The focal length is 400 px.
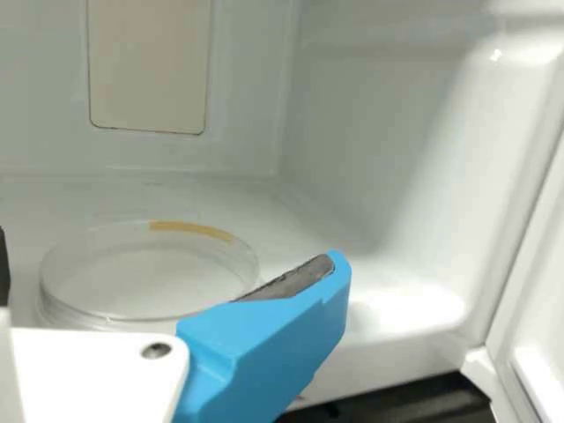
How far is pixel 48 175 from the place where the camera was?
349 millimetres

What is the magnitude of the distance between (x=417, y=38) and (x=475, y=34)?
4.3 cm

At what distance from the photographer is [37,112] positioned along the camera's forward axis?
337 millimetres

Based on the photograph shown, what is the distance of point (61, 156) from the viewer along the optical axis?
35.3 centimetres

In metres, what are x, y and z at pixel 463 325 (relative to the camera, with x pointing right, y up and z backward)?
(0.091, -0.058, -0.201)

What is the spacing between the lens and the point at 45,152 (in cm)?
34.9

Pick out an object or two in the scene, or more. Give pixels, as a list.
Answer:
- clear petri dish (97, 274)

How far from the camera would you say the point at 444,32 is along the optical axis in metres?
0.220

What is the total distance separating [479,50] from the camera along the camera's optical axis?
0.653 ft

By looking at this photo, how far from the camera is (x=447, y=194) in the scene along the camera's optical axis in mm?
216

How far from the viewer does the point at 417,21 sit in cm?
23.8

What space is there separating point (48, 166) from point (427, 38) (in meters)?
0.320

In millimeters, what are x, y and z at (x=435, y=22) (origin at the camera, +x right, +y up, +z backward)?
(87, 106, -225)
